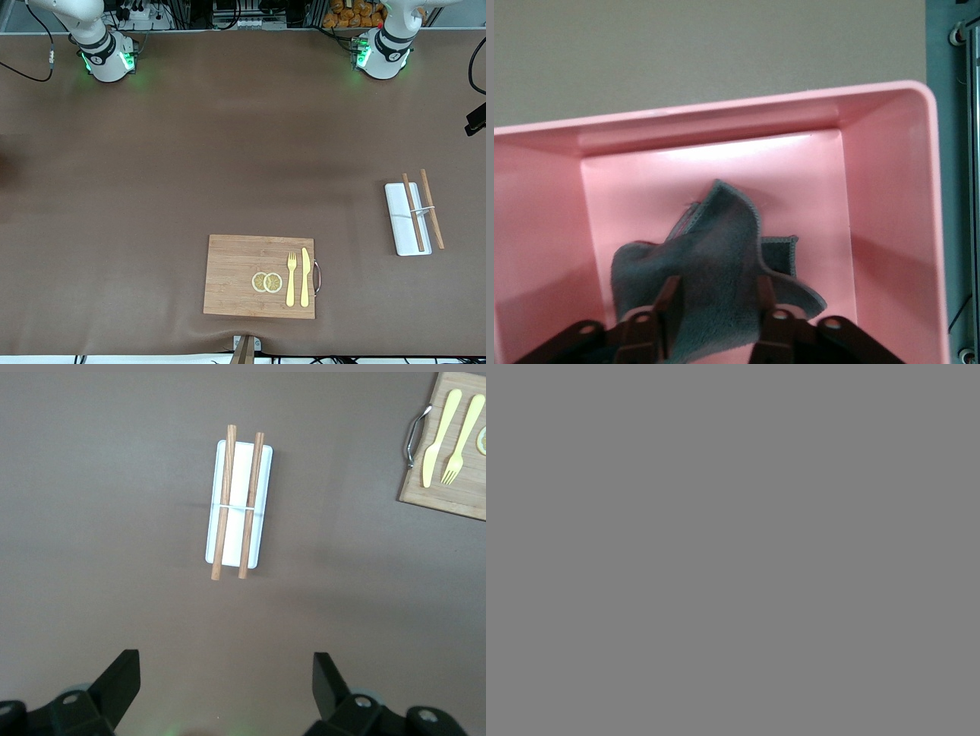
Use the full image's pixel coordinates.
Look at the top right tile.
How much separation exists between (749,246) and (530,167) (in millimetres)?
154

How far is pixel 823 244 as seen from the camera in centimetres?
25.3

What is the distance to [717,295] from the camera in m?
0.189

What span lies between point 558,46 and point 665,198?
14.9 centimetres

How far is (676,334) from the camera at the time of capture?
14.2 cm

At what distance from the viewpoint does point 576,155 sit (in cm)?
23.7

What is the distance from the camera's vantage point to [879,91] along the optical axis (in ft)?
0.466

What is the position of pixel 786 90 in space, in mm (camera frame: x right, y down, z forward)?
(40, -77, 243)

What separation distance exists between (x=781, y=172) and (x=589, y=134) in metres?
0.147

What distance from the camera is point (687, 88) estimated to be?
240 millimetres

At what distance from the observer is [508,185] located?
0.553ft

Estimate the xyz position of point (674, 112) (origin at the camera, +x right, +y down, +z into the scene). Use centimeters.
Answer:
(-3.1, -3.4, 14.2)

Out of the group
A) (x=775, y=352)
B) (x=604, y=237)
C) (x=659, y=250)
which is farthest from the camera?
(x=604, y=237)

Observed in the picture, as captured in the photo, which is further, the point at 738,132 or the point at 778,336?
the point at 738,132

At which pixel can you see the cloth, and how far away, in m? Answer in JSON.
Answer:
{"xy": [714, 244], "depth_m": 0.215}

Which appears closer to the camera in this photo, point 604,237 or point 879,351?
point 879,351

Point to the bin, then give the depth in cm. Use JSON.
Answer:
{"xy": [889, 189], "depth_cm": 18.5}

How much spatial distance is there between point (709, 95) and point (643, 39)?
6.9 cm

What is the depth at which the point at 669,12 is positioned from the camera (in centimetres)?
23.5
